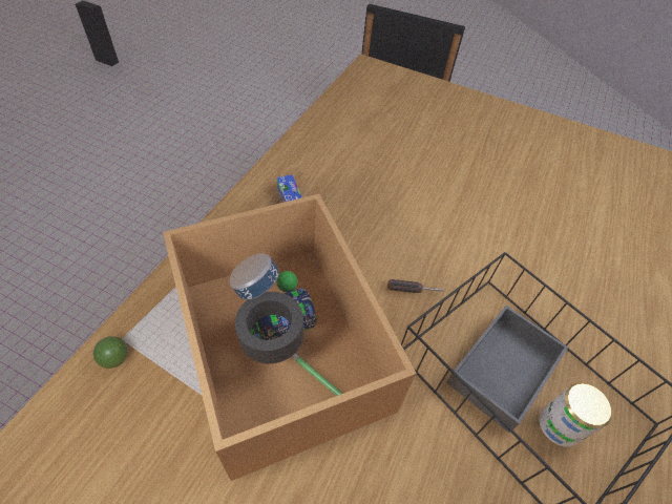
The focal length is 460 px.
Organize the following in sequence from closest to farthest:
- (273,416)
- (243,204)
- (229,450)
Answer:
(229,450) < (273,416) < (243,204)

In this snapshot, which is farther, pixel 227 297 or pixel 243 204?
pixel 243 204

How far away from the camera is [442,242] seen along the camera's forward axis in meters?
1.07

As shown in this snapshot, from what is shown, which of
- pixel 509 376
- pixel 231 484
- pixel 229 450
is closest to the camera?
pixel 229 450

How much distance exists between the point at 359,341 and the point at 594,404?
1.320ft

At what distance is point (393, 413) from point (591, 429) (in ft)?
1.03

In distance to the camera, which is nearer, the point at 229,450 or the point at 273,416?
the point at 229,450

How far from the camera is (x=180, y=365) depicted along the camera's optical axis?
84.4cm

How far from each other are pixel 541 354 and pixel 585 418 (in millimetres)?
194

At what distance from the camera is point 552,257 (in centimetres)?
106.2

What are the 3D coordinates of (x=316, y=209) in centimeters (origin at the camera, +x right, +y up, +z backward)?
(-3.9, 8.5, -91.1)

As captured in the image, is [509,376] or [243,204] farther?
[243,204]

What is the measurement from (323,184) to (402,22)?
1.14 metres

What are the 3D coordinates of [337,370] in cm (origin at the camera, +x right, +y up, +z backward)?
(0.3, -22.0, -85.4)

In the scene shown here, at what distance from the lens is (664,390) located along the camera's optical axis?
874mm

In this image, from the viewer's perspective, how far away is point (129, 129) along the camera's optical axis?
2646 millimetres

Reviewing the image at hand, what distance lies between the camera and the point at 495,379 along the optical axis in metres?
0.86

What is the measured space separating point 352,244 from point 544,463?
568 millimetres

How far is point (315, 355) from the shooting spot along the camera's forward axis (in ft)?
2.85

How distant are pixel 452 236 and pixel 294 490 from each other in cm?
64.4

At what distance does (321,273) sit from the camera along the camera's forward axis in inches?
38.95

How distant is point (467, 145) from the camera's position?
51.28 inches

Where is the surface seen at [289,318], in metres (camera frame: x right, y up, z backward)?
(-0.082, -0.118, -0.808)
